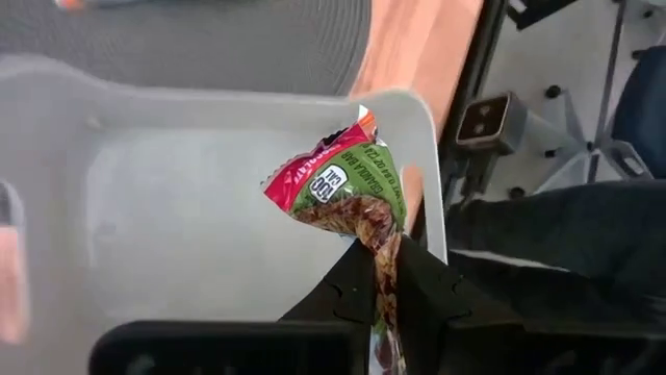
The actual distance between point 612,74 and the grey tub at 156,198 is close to 2.948 m.
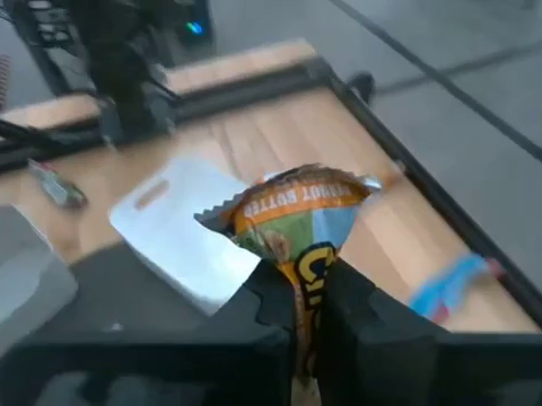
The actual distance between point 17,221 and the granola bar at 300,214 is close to 0.504 m.
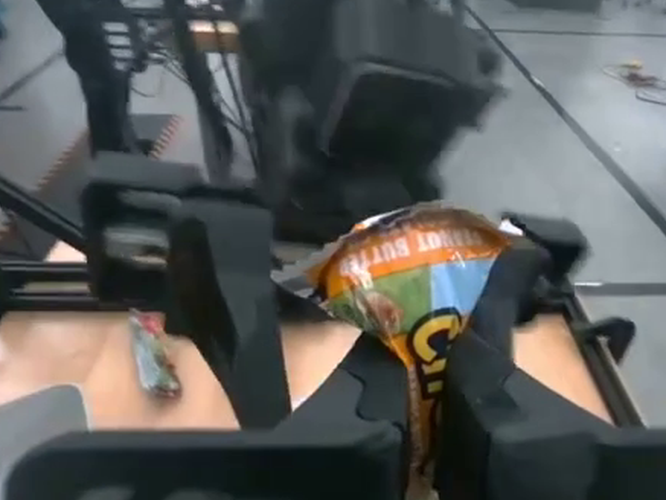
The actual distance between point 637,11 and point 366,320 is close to 6.575 m.
